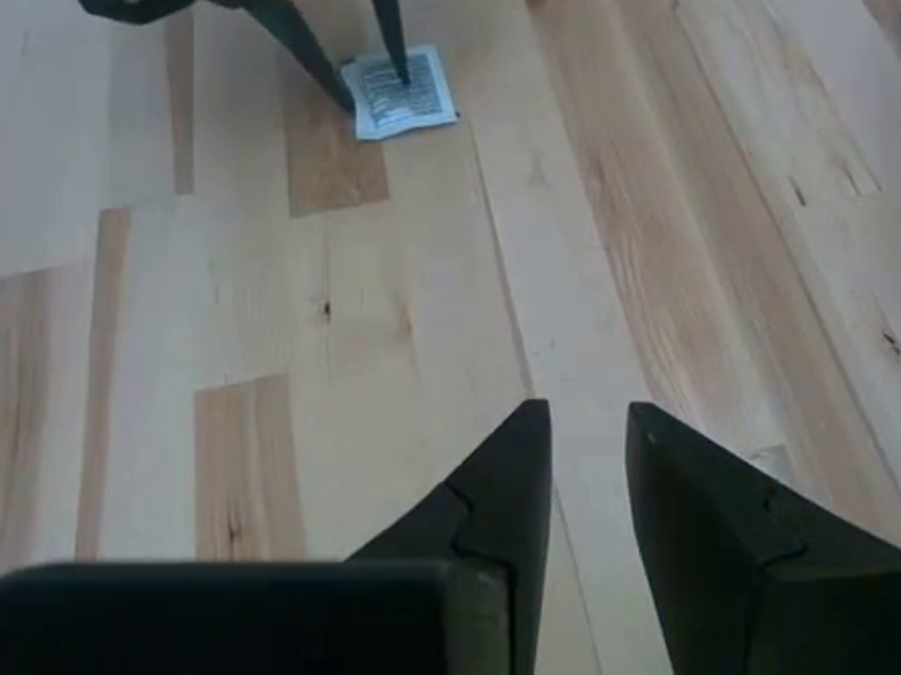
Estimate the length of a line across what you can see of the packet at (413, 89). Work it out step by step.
Real size ≈ 4.6 cm
Opposite edges: (355, 102), (446, 82)
Apparent size = √((446 − 355)² + (102 − 82)²) = 93 px
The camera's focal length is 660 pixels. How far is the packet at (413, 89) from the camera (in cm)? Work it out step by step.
Depth = focal length × real size / apparent size = 660 × 4.6 / 93 = 32.6 cm
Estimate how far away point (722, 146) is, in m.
0.309
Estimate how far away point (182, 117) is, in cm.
32.6
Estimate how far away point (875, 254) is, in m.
0.281
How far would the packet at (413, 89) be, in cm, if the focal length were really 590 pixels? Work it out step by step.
Depth = focal length × real size / apparent size = 590 × 4.6 / 93 = 29.2 cm
